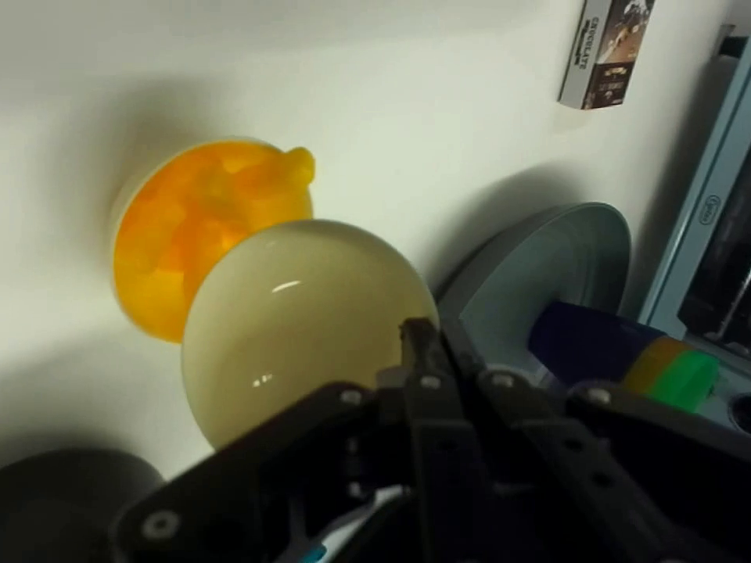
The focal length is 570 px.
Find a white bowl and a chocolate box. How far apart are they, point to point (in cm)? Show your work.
White bowl: at (306, 337), depth ~ 17.4 cm
Chocolate box: at (605, 55), depth ~ 34.4 cm
Difference in the image plane ~ 23.2 cm
Depth difference = 34.4 - 17.4 = 17.0 cm
Distance = sqrt(difference in the image plane**2 + depth difference**2) = sqrt(23.2**2 + 17.0**2) = 28.8 cm
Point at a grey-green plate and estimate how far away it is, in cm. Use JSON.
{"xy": [565, 250], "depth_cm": 44.7}
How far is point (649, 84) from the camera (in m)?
0.434
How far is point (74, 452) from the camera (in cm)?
26.2
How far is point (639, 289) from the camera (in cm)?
59.5
